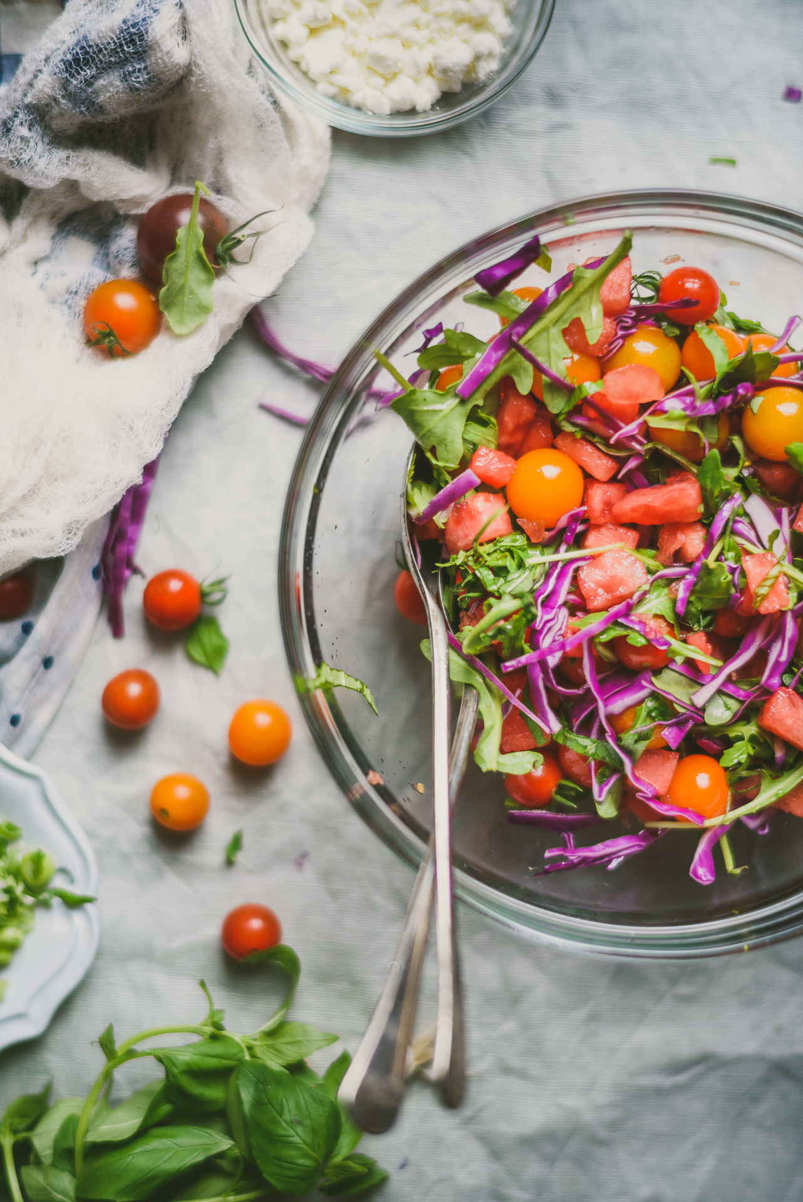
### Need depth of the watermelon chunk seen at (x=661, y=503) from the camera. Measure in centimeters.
38.2 cm

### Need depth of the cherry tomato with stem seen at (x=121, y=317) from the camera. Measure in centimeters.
45.2 cm

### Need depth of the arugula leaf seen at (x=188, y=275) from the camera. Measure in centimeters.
44.6 cm

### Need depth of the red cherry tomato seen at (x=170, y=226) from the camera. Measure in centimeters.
44.7 cm

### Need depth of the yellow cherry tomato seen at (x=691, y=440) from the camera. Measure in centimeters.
39.1 cm

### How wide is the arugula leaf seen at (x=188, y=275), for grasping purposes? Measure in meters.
0.020 m

